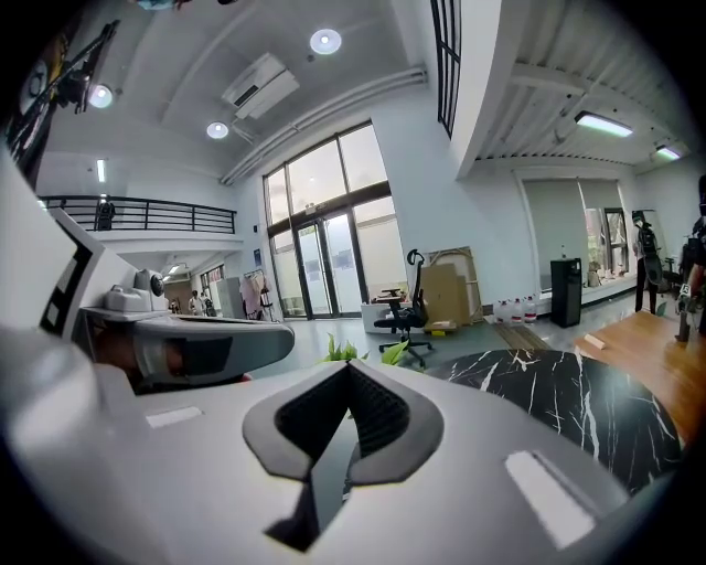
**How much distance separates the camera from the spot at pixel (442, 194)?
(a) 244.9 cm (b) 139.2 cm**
(a) 244.9 cm

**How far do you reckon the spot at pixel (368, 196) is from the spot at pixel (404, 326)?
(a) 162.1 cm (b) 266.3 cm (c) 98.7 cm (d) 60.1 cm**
(b) 266.3 cm

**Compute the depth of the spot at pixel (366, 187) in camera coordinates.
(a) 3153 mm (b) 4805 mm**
(a) 3153 mm

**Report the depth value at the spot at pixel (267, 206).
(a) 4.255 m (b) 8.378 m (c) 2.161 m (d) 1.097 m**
(a) 4.255 m

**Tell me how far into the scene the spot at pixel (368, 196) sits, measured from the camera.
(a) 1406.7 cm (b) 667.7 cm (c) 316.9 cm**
(c) 316.9 cm

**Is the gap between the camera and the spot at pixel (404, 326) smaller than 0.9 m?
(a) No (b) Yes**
(a) No

